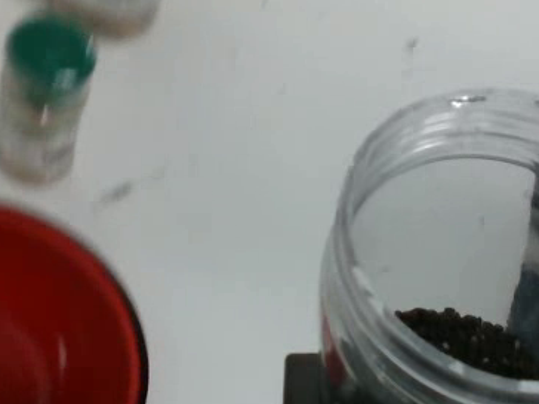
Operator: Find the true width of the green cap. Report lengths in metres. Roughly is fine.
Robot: The width of the green cap is 0.04 metres.
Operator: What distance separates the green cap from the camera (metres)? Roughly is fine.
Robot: The picture puts the green cap at a depth of 0.37 metres.
